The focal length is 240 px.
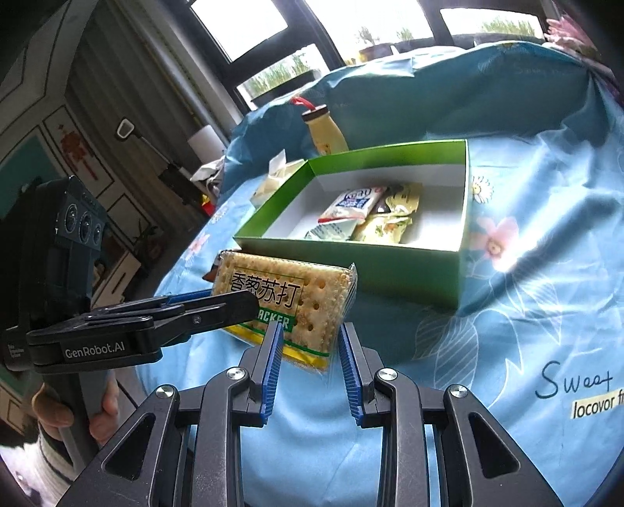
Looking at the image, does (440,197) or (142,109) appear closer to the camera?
(440,197)

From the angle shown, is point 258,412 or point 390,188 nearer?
point 258,412

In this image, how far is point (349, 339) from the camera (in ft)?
0.334

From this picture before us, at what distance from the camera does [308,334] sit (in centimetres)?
12.0

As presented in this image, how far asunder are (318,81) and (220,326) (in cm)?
66.8

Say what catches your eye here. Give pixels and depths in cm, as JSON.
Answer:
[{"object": "green box", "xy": [351, 254], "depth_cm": 19.9}]

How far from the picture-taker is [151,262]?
2.026m

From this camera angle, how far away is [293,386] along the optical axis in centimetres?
20.1

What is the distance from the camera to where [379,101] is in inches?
17.73

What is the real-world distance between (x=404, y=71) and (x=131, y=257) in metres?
2.356

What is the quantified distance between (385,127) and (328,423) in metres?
0.565

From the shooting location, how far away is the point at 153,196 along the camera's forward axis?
192.4 cm

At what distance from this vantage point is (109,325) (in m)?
0.068

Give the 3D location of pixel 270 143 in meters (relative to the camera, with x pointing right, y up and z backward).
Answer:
(-0.123, 0.394, -0.688)

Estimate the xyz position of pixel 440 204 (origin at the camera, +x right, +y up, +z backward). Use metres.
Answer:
(0.169, 0.081, -0.272)

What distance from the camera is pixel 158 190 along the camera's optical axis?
5.989ft

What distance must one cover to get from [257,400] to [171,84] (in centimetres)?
162.0

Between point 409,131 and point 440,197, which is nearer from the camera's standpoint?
point 440,197
